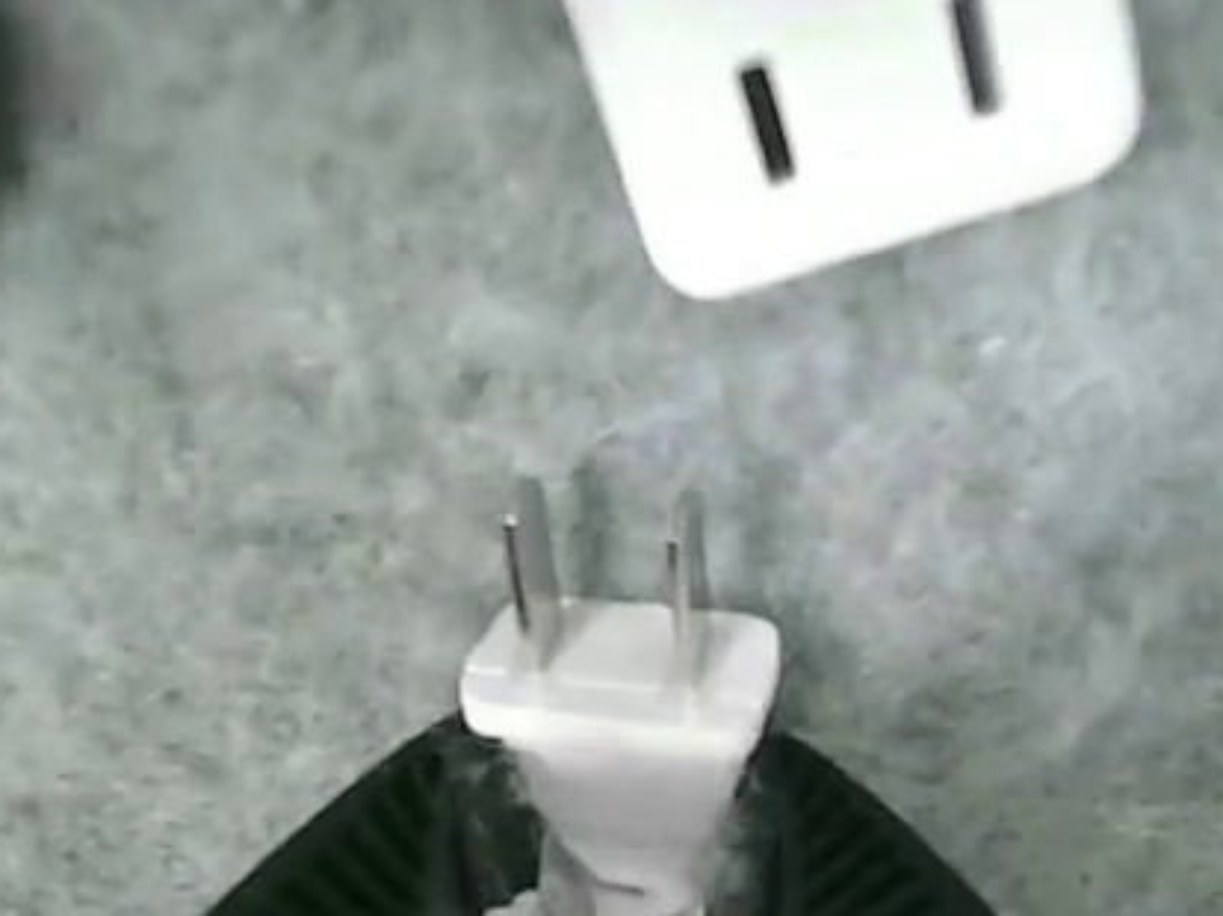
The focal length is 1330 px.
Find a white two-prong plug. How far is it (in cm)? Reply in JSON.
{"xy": [630, 707], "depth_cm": 10.5}
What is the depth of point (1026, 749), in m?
0.118
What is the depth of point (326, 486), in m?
0.108
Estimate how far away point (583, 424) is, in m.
0.105
